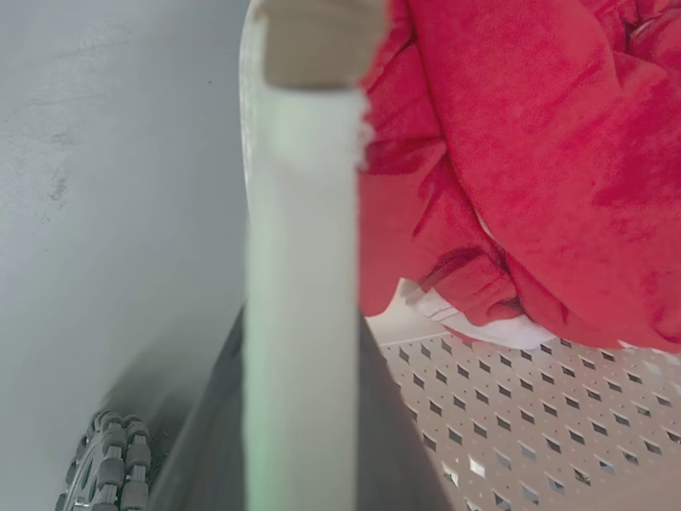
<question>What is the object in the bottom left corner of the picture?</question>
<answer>It is a wheel with small rollers around its rim.</answer>
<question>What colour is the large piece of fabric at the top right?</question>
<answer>Red</answer>
<question>What's the distance from my viewpoint to the spot at pixel 607,319? (in mm)</question>
<answer>approx. 222 millimeters</answer>
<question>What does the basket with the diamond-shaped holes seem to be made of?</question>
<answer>It seems to be made of plastic.</answer>
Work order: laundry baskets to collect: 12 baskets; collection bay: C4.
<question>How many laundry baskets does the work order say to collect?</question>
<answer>The work order says to collect 12 baskets.</answer>
